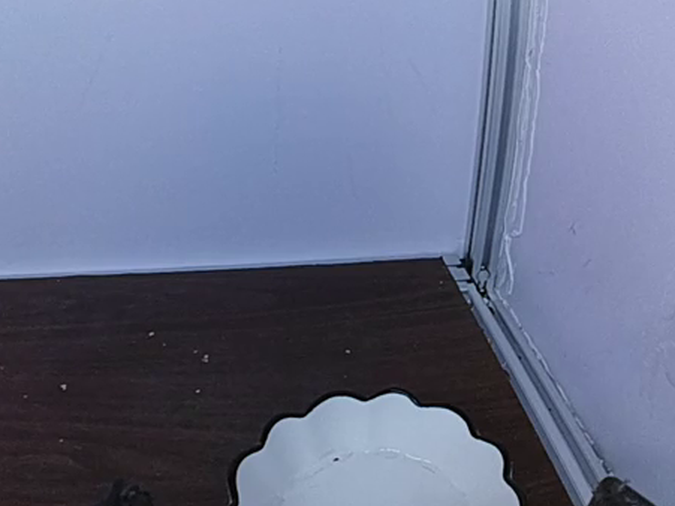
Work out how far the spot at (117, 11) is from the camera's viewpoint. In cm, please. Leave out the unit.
39.3
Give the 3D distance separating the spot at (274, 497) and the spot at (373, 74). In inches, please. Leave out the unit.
14.2
